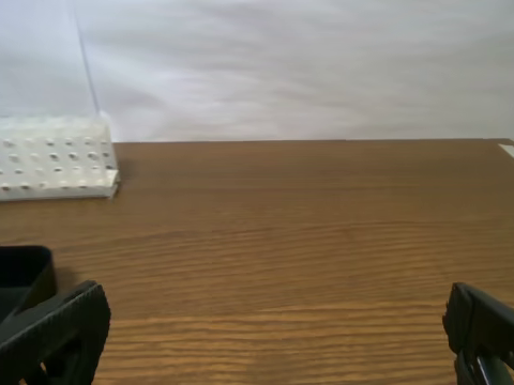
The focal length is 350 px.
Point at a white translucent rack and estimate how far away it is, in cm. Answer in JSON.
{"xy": [10, 158], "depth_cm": 41.3}
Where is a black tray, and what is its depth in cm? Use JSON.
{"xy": [0, 277], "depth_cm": 31.2}
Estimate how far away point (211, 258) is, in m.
0.361
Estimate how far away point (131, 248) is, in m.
0.368
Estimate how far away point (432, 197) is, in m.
0.487
